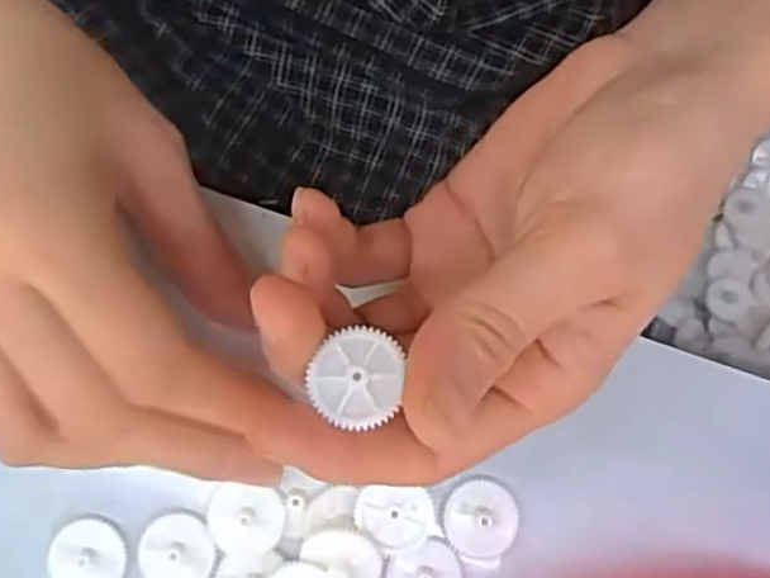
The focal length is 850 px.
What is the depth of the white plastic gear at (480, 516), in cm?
23.7
